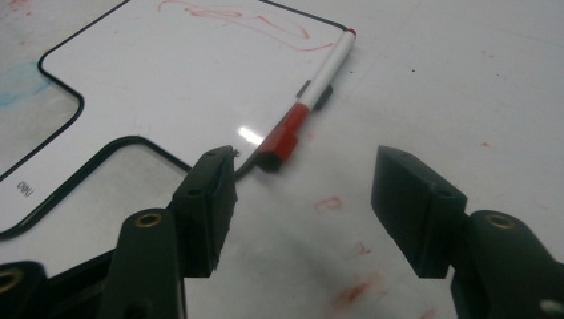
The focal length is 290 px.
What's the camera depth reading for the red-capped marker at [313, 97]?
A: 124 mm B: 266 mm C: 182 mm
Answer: C
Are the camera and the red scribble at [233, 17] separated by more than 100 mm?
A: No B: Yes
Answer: B
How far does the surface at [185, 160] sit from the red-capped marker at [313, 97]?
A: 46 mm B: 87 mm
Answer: B
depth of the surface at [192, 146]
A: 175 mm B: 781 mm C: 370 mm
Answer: A
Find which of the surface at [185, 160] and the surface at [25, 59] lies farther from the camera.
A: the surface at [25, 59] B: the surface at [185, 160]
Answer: A
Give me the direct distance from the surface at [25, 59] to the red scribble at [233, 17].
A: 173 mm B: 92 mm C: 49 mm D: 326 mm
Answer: A
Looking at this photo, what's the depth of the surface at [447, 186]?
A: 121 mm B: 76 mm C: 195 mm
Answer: B
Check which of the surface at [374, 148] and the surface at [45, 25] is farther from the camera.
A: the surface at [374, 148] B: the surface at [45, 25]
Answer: B
